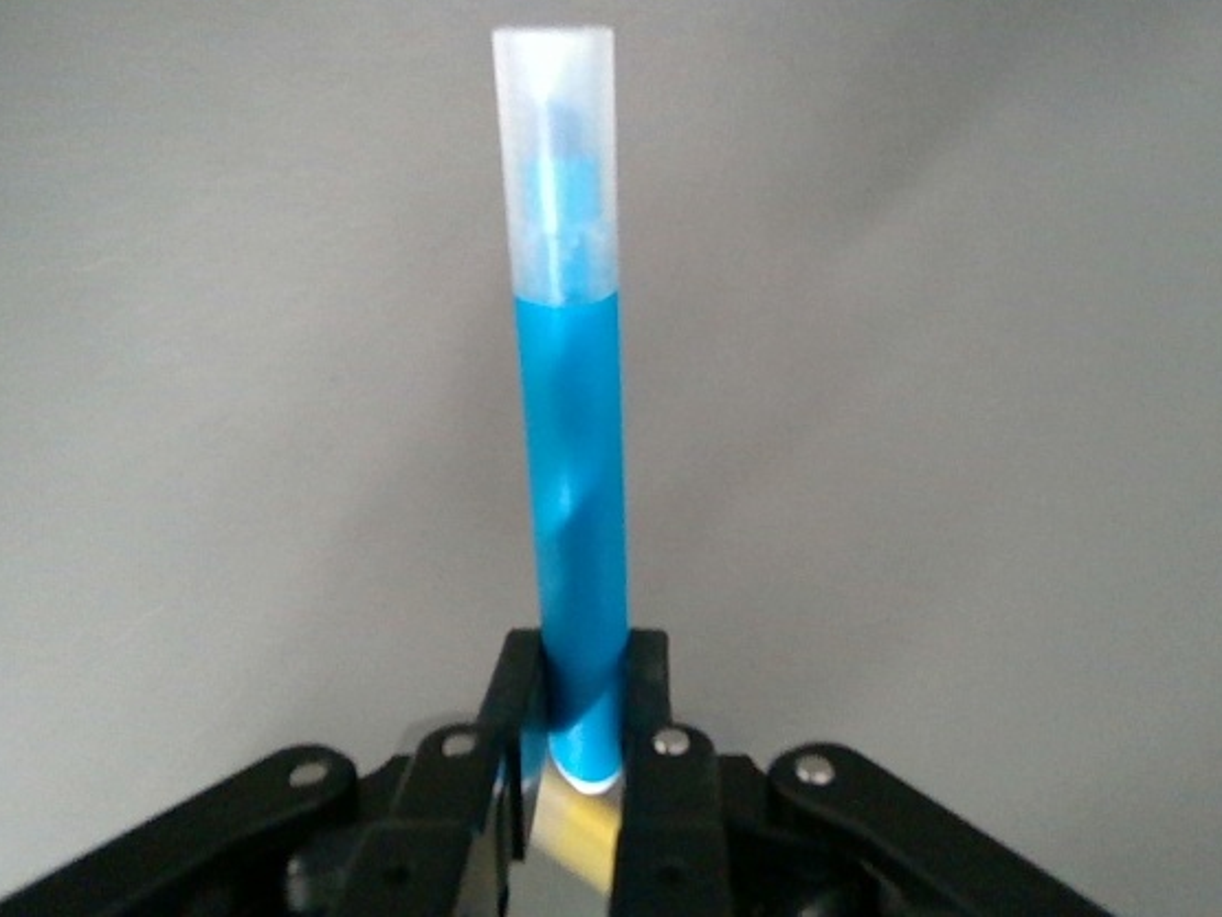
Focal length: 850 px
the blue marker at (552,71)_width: 1.3 cm.
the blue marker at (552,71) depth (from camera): 9.6 cm.
